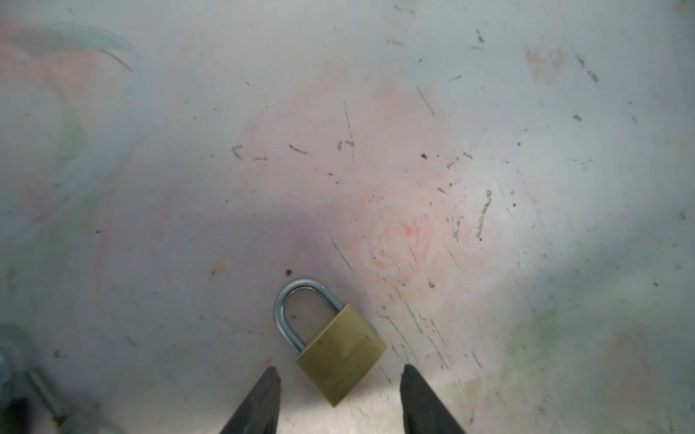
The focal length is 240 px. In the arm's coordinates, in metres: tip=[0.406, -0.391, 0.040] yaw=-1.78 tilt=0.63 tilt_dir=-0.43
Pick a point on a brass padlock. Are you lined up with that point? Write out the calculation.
Brass padlock: at (340, 357)
Going straight down, the gripper lands at: (330, 364)
Error right in the picture ≈ 0.006 m
Error up in the picture ≈ 0.002 m
Picture right, in the arm's axes = (cos(yaw), sin(yaw)) = (cos(-1.78), sin(-1.78)) = (-0.208, -0.978)
Picture up, in the arm's axes = (-sin(yaw), cos(yaw)) = (0.978, -0.208)
Move = error right × picture right + error up × picture up = 0.006 × (-0.208, -0.978) + 0.002 × (0.978, -0.208) = (0.001, -0.006) m
Goal = tip + move = (0.406, -0.391) + (0.001, -0.006) = (0.407, -0.397) m
Distance to move = √(0.001² + (-0.006)²) = 0.006 m
Lined up (within 0.02 m)? 0.006 < 0.02, so yes
